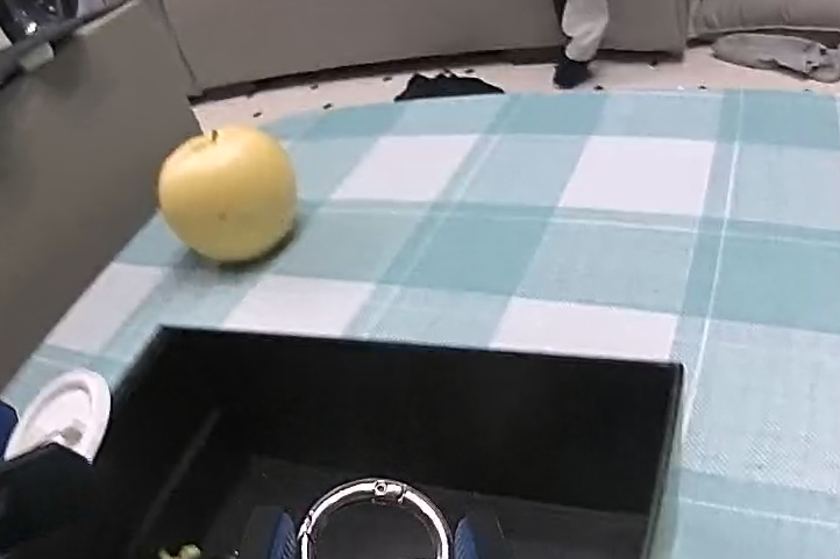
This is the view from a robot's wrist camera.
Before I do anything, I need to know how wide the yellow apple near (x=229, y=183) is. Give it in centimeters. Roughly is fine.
approx. 7 centimeters
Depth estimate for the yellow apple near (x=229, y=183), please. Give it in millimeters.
approx. 353 millimeters
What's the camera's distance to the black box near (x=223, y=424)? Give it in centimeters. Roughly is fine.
approx. 27 centimeters
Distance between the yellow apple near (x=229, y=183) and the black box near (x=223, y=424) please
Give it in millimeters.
approx. 144 millimeters
